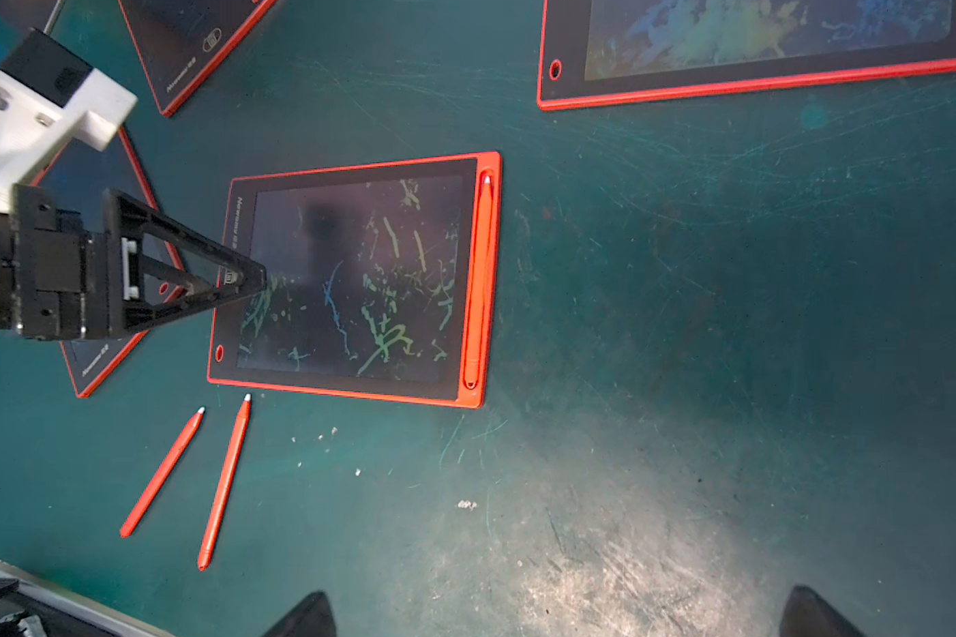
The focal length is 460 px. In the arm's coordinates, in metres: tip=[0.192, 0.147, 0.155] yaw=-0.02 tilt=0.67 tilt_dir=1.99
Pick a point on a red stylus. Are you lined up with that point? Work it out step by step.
Red stylus: pixel (481, 283)
Spot straight below the gripper: (650, 514)
Gap right in the picture: about -0.097 m
Gap up in the picture: about 0.120 m
Picture right, in the arm's axes = (cos(yaw), sin(yaw)) = (cos(-0.02), sin(-0.02)) = (1.000, -0.020)
Picture up, in the arm's axes = (-sin(yaw), cos(yaw)) = (0.020, 1.000)
Move = gap right * picture right + gap up * picture up = -0.097 * (1.000, -0.020) + 0.120 * (0.020, 1.000) = (-0.095, 0.122) m
Goal = tip + move = (0.192, 0.147) + (-0.095, 0.122) = (0.097, 0.269) m
Length of the move = sqrt((-0.095)^2 + 0.122^2) = 0.155 m
Lined up (within 0.02 m)? 0.155 >= 0.02, so no
